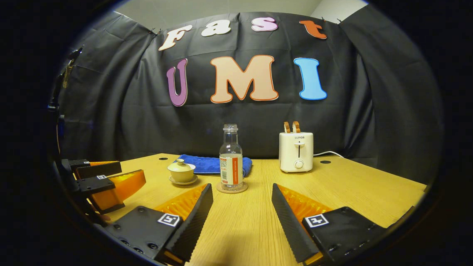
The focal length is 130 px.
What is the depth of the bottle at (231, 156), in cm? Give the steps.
Physical size ~ 5.6 cm
Edges: (219, 157), (242, 156)
Size in pixels = sqrt((242 - 219)**2 + (157 - 156)**2) = 23 px
Distance from the camera = focal length * physical size / size in pixels = 130 * 5.6 / 23 = 31.7 cm
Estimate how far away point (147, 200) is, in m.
0.20
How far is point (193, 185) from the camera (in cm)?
33.6
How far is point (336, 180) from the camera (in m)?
0.32
